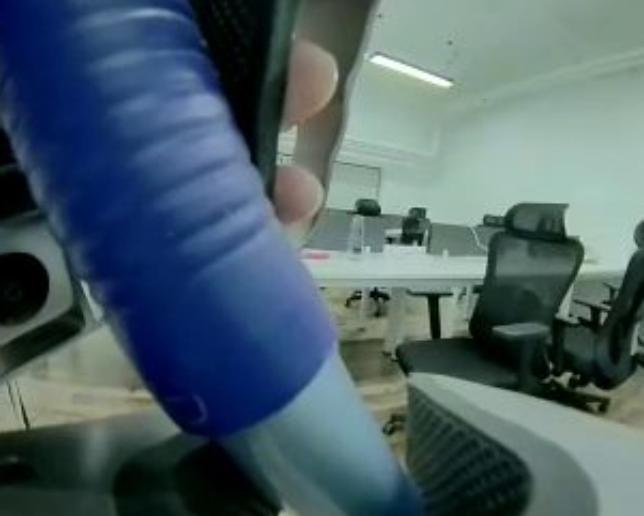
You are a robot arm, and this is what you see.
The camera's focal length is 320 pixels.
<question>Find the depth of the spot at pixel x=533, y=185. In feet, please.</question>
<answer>12.9 feet</answer>
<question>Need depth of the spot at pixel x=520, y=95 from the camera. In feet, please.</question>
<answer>13.0 feet</answer>
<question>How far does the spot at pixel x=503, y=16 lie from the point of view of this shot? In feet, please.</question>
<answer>9.9 feet</answer>
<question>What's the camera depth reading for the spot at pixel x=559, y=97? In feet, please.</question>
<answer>11.1 feet</answer>
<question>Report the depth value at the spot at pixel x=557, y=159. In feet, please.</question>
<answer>11.6 feet</answer>
